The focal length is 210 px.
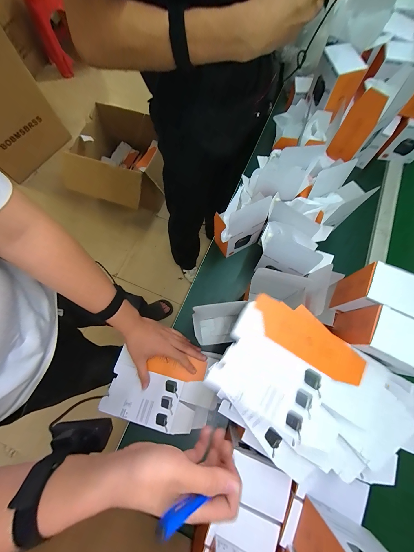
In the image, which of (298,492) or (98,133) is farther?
(98,133)

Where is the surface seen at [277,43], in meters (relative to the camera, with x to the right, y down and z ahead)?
(0.103, -0.342, 0.314)

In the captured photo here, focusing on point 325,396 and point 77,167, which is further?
point 77,167

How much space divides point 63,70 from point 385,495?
10.177 ft

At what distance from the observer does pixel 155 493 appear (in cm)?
19.9

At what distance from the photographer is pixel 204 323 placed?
505 mm

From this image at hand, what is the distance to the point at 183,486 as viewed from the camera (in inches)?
8.00

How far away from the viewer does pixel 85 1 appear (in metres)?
0.28

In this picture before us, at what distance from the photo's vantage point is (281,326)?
341mm

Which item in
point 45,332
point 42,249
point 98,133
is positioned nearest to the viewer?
point 42,249

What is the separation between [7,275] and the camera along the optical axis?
0.33 meters

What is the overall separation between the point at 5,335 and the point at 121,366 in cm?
21.4

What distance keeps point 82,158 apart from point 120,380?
1235mm

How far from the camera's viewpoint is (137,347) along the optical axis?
0.43m

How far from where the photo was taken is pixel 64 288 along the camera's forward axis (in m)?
0.33

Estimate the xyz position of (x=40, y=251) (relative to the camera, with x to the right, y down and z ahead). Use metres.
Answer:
(-0.225, -0.033, 0.287)

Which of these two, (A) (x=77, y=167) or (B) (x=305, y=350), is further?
(A) (x=77, y=167)

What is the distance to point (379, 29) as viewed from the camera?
18.81 inches

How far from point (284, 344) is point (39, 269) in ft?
1.25

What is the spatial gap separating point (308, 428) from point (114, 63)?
0.61 meters

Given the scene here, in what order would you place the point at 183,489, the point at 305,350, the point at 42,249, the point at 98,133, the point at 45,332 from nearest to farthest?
the point at 183,489
the point at 42,249
the point at 305,350
the point at 45,332
the point at 98,133

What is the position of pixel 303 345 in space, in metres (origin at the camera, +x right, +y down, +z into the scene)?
(0.149, 0.108, 0.330)

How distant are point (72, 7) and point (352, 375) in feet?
2.10
